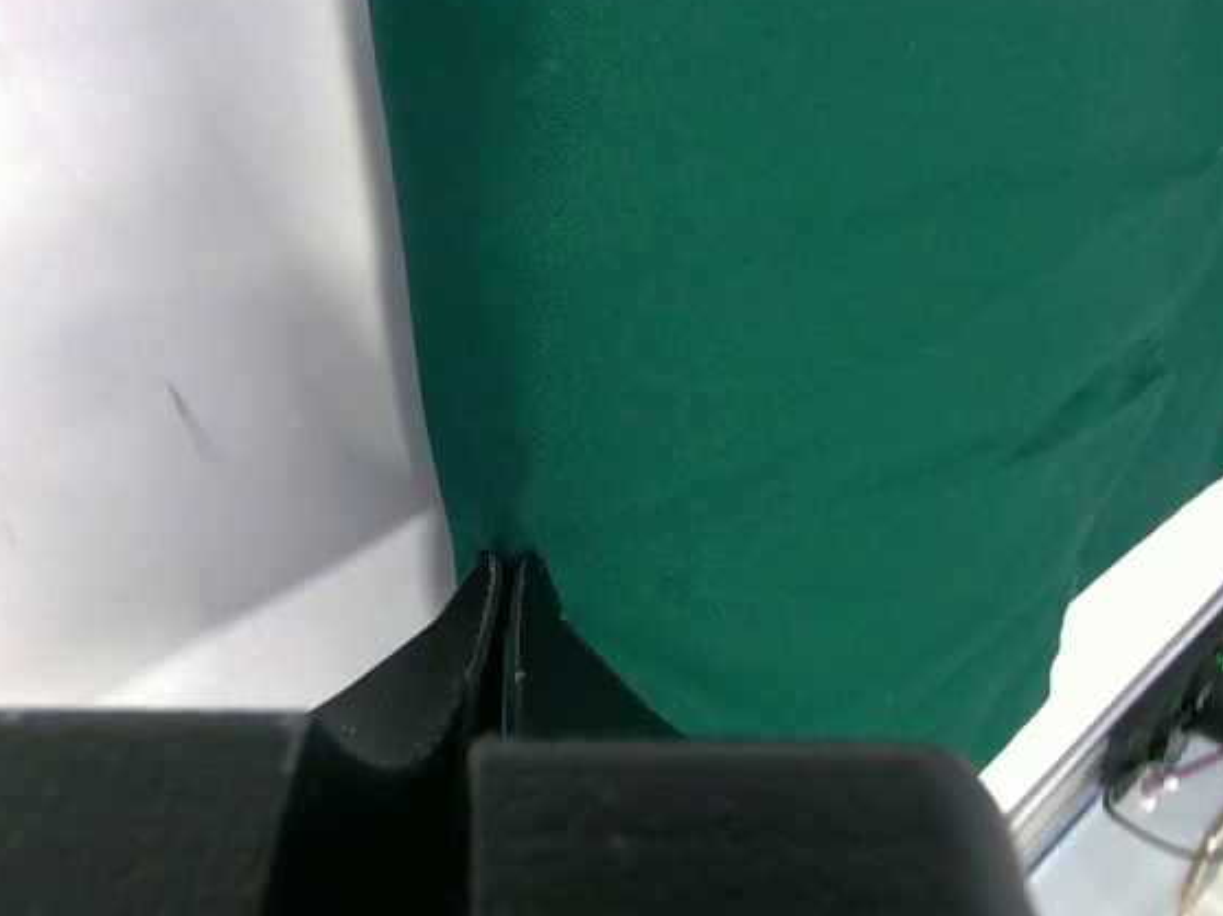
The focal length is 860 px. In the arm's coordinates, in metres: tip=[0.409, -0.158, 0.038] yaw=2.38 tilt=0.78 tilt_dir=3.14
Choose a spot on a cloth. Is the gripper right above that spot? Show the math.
Cloth: at (829, 285)
Spot straight below the gripper: (457, 529)
Offset right in the picture ≈ 0.093 m
Offset up in the picture ≈ 0.039 m
Picture right, in the arm's axes = (cos(yaw), sin(yaw)) = (cos(2.38), sin(2.38)) = (-0.724, 0.690)
Picture up, in the arm's axes = (-sin(yaw), cos(yaw)) = (-0.690, -0.724)
Move = offset right · picture right + offset up · picture up = 0.093 · (-0.724, 0.690) + 0.039 · (-0.690, -0.724) = (-0.094, 0.036) m
Target = tip + move = (0.409, -0.158) + (-0.094, 0.036) = (0.315, -0.122) m
Distance to move = √((-0.094)² + 0.036²) = 0.101 m
Lined up (within 0.02 m)? 0.101 ≥ 0.02, so no
